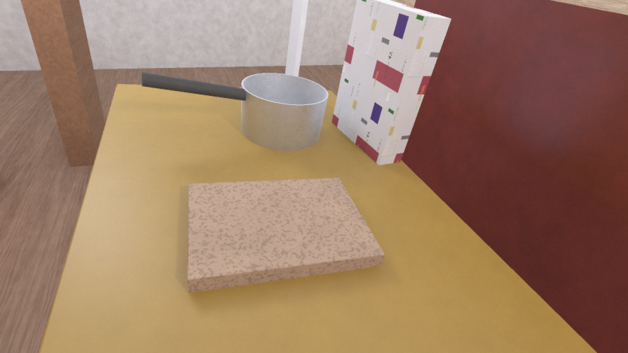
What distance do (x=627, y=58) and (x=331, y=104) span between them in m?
0.57

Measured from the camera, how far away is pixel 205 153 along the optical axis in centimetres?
58.3

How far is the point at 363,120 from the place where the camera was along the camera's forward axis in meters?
0.67

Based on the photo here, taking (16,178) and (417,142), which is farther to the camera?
(16,178)

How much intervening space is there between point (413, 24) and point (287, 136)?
281 mm

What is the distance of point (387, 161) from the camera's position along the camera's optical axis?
0.65 meters

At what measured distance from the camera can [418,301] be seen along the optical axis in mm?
391

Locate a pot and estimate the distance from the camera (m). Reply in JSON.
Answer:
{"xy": [263, 113], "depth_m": 0.595}

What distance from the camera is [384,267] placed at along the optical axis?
42.7cm

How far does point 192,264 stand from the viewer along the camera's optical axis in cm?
35.7

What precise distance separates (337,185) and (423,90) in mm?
235

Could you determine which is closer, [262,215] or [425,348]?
[425,348]

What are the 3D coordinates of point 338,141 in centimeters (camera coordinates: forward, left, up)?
(70.1, -5.1, 7.4)

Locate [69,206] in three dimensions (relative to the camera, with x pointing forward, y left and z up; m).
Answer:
(1.568, 1.163, -0.145)

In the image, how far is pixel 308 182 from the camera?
1.703ft

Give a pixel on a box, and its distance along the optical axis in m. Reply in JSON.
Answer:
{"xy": [386, 75], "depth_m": 0.590}

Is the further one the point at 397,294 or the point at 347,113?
the point at 347,113

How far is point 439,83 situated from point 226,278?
28.93 inches

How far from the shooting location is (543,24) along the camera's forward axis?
0.60m
